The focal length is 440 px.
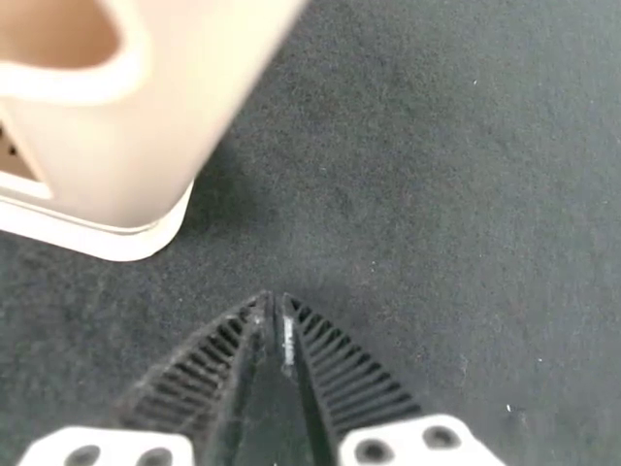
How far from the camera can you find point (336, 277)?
14.8cm

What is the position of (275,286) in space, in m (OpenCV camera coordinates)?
(-0.009, 0.019, 0.140)

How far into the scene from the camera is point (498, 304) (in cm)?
16.9

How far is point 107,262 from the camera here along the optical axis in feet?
0.40

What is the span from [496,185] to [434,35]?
6.8 cm

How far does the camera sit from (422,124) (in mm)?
173

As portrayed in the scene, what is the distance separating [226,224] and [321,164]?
0.04 metres

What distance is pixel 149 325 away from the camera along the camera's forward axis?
4.89 inches

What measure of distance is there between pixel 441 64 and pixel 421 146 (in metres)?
0.04

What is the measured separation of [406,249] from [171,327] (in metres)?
0.09

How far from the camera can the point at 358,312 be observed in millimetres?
149

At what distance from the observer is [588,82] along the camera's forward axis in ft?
0.70

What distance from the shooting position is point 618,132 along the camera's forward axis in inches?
8.41

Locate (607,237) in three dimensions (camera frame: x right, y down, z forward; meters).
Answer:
(0.136, 0.005, 0.198)

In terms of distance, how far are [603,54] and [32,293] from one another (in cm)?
26.9

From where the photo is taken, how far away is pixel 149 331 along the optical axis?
0.12 metres

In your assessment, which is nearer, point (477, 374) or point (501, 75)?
point (477, 374)

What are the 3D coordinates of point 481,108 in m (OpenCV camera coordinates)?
(0.075, -0.050, 0.186)

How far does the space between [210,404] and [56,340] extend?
56 millimetres

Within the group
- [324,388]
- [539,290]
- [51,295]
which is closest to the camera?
[324,388]

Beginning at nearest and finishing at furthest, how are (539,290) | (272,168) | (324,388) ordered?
(324,388) → (272,168) → (539,290)

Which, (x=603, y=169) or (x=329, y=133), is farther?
(x=603, y=169)
